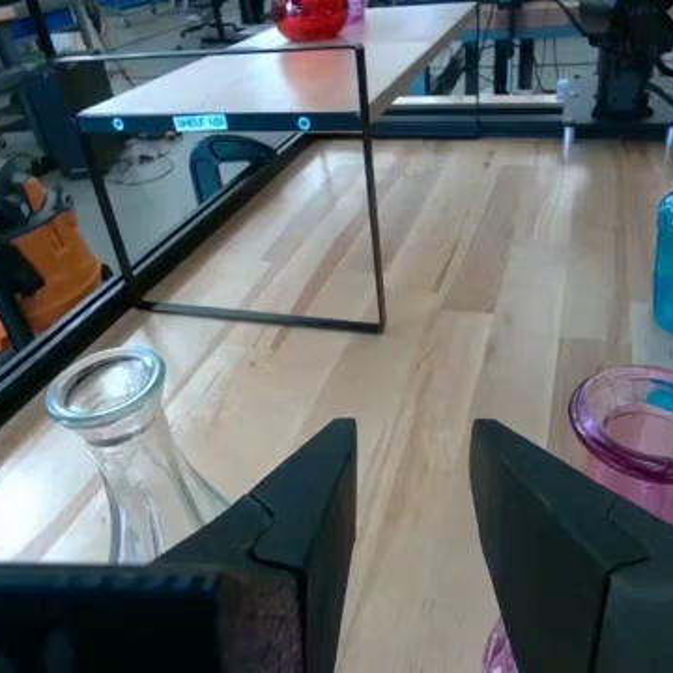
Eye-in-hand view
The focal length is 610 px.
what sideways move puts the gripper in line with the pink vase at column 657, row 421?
Right by 5.3 centimeters.
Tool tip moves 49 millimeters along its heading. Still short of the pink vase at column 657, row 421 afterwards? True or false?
False.
